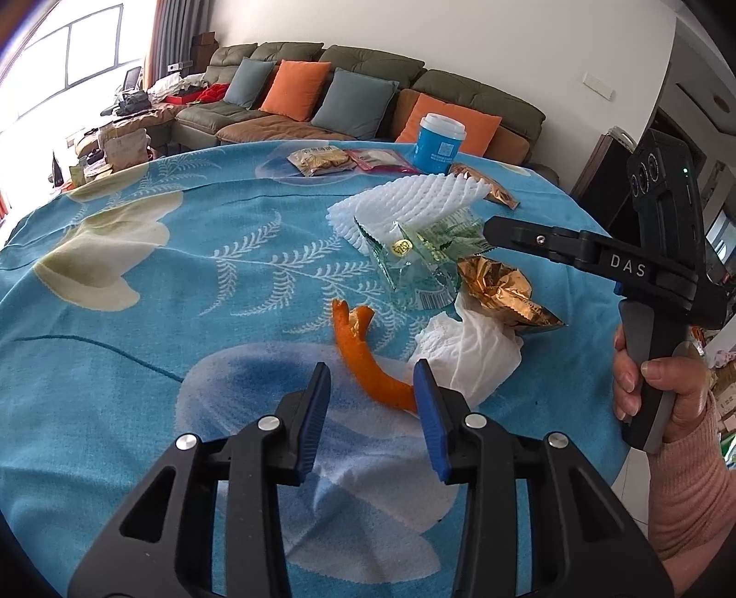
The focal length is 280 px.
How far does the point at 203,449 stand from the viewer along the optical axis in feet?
0.208

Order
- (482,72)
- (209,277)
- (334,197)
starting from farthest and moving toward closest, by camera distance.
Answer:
(482,72), (334,197), (209,277)

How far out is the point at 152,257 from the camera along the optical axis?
14.5 centimetres

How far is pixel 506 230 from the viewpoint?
0.505 feet

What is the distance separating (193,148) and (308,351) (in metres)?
2.007

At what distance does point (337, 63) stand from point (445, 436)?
1.902 meters

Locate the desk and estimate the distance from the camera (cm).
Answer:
(137, 345), 11.2 cm

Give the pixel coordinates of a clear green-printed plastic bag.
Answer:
(414,262)

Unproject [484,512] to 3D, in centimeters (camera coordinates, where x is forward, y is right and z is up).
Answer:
(4.4, 2.4, -4.7)

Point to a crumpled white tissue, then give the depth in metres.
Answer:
(465, 349), 0.128 metres

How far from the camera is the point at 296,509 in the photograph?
3.38 inches

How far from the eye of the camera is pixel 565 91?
91.1 centimetres

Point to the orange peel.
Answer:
(363, 359)

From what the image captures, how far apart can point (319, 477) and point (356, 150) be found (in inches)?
13.45

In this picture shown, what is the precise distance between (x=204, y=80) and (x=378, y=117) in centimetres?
197.9

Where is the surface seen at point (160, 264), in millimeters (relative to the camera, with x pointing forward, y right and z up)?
(146, -138, 20)

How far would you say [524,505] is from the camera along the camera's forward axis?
4.01 inches

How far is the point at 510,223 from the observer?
0.152 metres

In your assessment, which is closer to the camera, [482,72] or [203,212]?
[203,212]

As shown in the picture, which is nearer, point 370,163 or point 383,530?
point 383,530

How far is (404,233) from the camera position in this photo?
0.547 ft
